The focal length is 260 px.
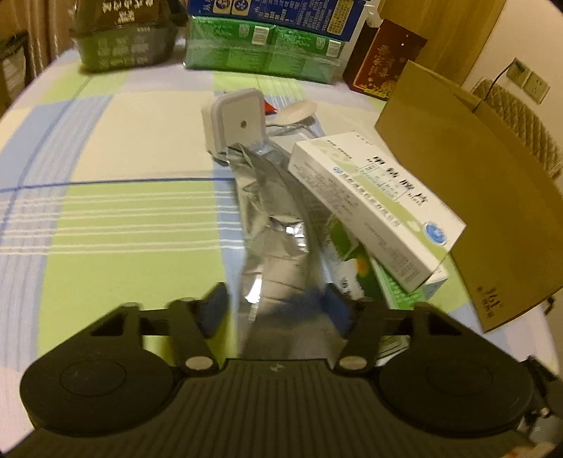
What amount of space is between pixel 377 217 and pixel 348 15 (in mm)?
401

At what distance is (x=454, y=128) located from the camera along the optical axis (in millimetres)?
233

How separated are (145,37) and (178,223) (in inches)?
12.98

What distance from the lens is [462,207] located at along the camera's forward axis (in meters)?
0.239

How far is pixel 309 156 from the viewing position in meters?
0.167

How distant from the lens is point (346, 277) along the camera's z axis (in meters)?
0.183

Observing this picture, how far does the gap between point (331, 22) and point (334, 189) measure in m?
0.368

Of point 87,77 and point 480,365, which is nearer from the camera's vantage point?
point 480,365

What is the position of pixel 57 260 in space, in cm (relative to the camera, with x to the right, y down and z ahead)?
(-17.3, 2.8, 15.2)

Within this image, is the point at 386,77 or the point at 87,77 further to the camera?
the point at 386,77

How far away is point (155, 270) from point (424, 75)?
37.0 centimetres

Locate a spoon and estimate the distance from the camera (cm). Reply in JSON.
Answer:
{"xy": [299, 113], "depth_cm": 32.0}

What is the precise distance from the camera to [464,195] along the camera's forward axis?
23.4cm

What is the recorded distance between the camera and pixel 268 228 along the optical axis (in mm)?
145

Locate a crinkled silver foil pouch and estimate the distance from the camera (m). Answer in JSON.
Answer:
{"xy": [271, 226], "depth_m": 0.146}

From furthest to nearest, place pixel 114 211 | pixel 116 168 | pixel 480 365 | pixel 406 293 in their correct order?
pixel 116 168 → pixel 114 211 → pixel 406 293 → pixel 480 365

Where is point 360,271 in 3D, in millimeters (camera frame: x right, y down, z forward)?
(56, 31, 167)

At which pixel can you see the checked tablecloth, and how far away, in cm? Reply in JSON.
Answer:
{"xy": [123, 218], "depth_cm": 19.1}

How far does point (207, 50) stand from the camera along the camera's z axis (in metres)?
0.337

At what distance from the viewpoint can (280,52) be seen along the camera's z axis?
368mm
